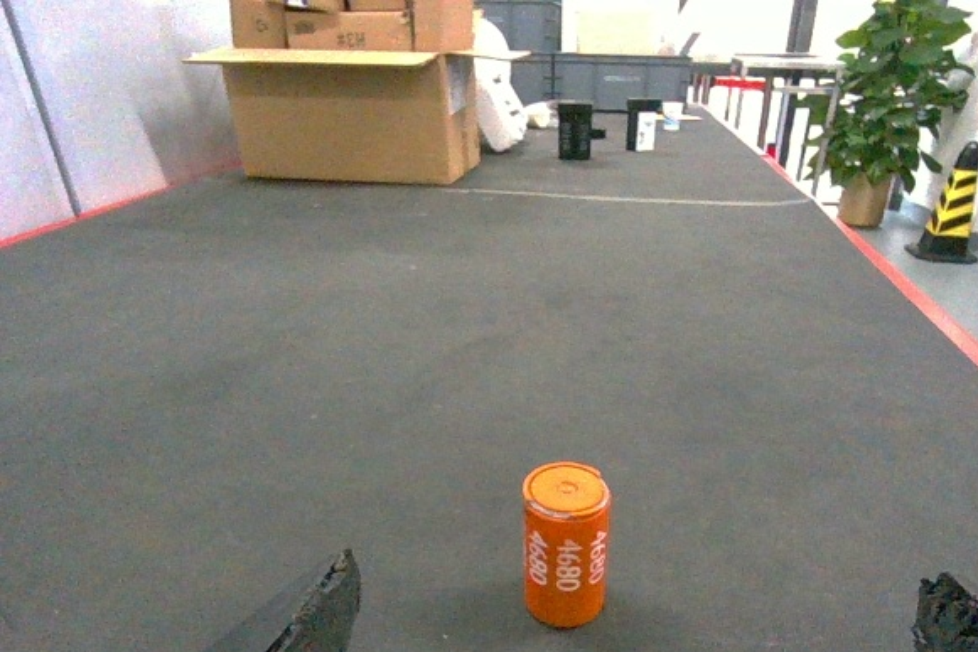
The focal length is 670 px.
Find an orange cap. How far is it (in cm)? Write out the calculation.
Location: (564, 545)
Edge pixels: (566, 462), (566, 627)
Apparent size = 627 - 462 = 165 px
Actual size ≈ 9.0 cm
Distance from the camera = focal length * actual size / apparent size = 670 * 9.0 / 165 = 36.5 cm
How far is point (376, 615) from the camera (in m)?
0.37
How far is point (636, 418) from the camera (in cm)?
57.1
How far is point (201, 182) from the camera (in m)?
1.42
